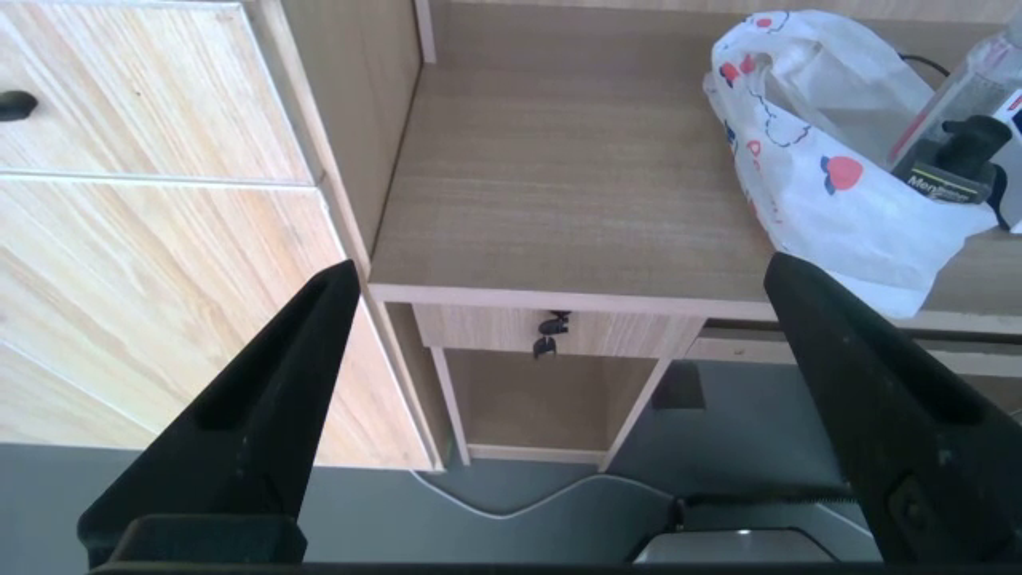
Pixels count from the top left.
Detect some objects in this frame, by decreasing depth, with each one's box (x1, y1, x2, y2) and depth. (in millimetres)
- white plastic bag: [704, 11, 996, 318], 589 mm
- wooden drawer cabinet: [414, 303, 690, 358], 535 mm
- clear pump bottle: [886, 11, 1022, 166], 372 mm
- wooden drawer cabinet: [0, 2, 315, 184], 305 mm

